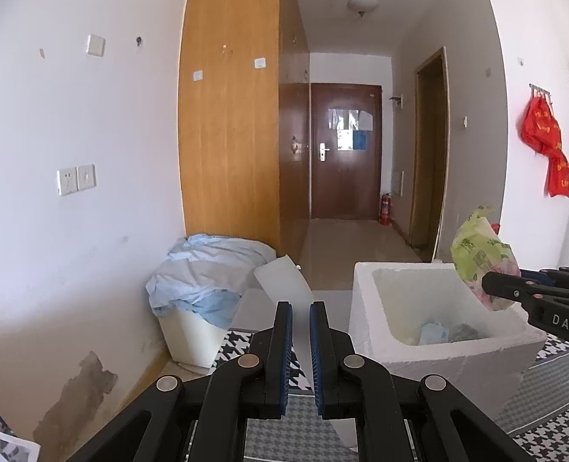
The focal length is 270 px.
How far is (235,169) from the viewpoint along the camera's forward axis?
1.398 metres

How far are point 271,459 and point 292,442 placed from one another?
33 mm

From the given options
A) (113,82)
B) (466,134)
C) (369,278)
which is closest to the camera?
(369,278)

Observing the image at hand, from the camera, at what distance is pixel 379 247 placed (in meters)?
2.800

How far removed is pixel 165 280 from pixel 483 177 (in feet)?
6.188

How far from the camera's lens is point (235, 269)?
1212 mm

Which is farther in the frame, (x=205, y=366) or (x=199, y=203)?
(x=199, y=203)

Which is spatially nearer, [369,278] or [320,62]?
[369,278]

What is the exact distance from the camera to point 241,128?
4.345 ft

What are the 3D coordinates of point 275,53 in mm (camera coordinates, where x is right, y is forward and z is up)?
(-60, 1173, 938)

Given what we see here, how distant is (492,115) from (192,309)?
6.320 ft

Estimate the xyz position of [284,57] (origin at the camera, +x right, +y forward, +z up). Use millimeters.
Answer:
(-16, 1347, 1045)

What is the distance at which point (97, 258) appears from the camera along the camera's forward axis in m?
0.832

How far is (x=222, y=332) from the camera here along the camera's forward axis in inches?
43.06

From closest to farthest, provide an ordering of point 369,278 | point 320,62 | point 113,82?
point 369,278
point 113,82
point 320,62

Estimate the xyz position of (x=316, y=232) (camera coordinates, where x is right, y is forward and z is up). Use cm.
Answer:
(40.4, 337.5, -1.9)

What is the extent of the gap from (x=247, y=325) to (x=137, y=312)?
88.8cm

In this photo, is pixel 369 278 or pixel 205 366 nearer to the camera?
pixel 369 278

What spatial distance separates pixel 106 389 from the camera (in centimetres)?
75.7

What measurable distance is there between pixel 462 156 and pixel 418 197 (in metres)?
1.064

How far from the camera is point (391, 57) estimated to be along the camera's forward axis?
306.5 centimetres

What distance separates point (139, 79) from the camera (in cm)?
95.3

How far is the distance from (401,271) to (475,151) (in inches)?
64.82
